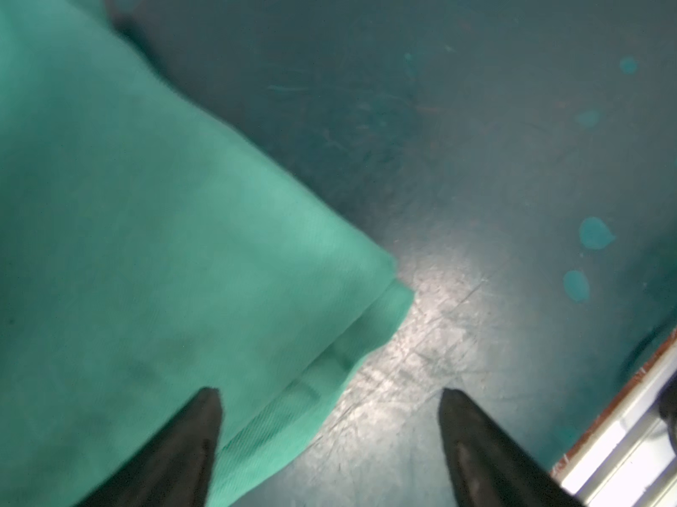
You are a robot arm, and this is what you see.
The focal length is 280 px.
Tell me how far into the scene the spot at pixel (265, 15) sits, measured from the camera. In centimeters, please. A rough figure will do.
14cm
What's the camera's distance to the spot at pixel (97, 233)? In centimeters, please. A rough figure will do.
14cm
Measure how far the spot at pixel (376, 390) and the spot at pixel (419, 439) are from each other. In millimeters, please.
35mm
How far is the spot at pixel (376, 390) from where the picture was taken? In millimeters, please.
154mm
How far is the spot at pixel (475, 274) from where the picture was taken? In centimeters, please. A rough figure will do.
15cm
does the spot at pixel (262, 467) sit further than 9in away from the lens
no
